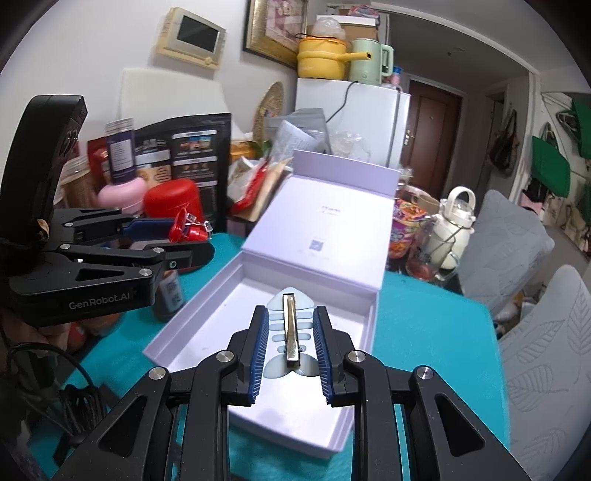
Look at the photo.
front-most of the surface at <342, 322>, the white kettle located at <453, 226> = The surface at <342, 322>
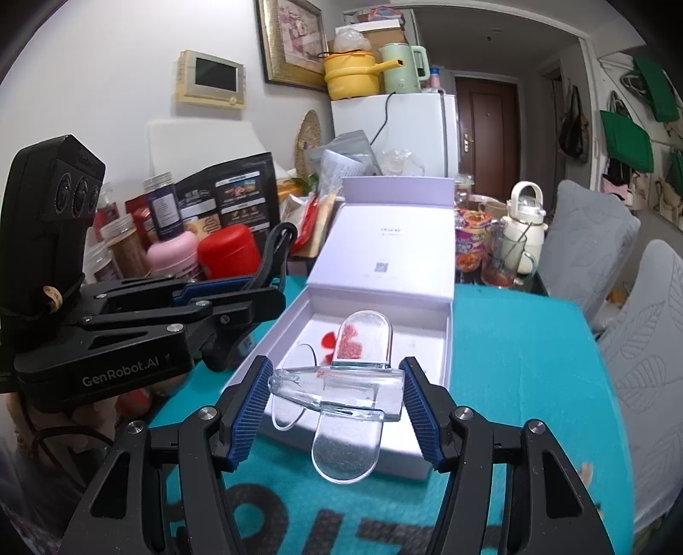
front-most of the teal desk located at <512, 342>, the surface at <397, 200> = The teal desk located at <512, 342>
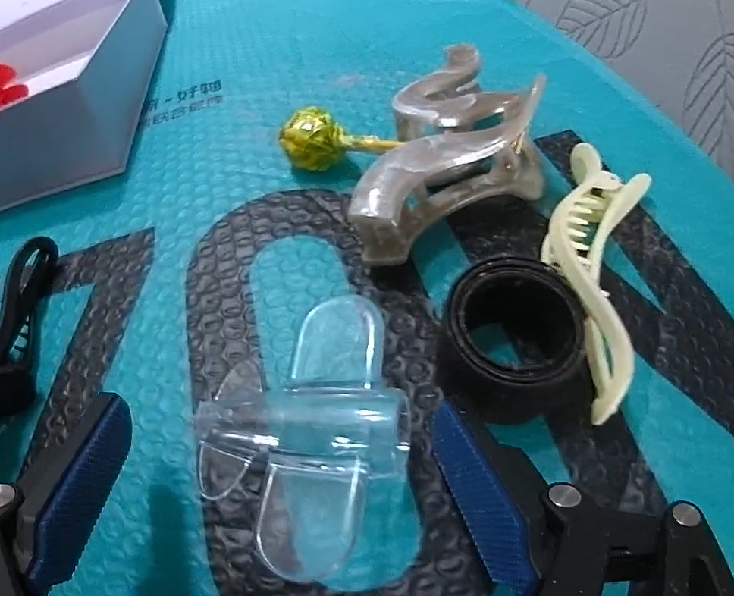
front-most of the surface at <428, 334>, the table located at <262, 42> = The surface at <428, 334>
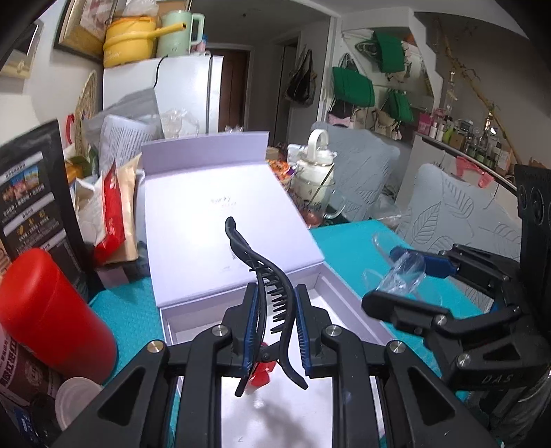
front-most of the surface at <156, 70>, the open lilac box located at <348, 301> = The open lilac box located at <348, 301>
